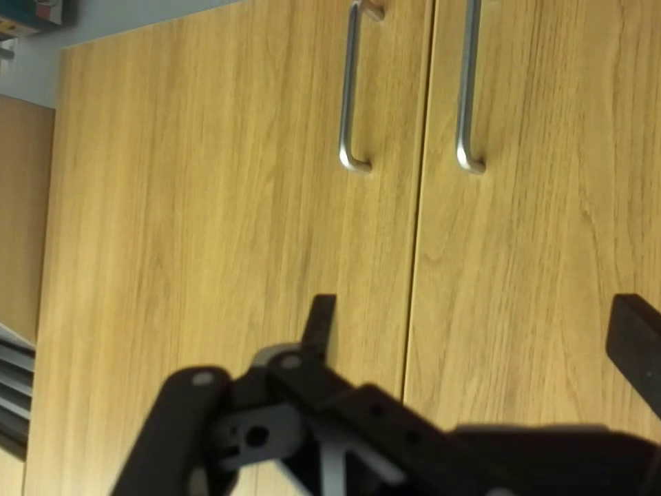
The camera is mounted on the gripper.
### How far does the camera sit from the spot at (303, 306)? Roughly is fine.
36 centimeters.

### I need the actual distance from the spot at (148, 202) to the spot at (8, 314), not the on-screen one. Roughly is fine.
23 centimeters.

### Does the spot at (148, 202) lie farther from the camera than the spot at (315, 113)?
Yes.

